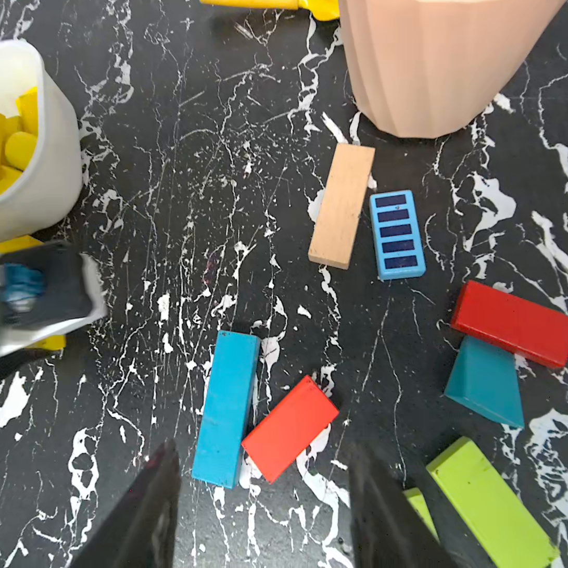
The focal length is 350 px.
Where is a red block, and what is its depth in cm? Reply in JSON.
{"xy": [290, 431], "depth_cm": 22.2}
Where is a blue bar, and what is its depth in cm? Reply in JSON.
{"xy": [225, 407], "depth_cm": 23.4}
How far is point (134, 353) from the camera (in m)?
0.274
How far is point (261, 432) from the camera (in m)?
0.225
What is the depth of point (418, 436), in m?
0.220
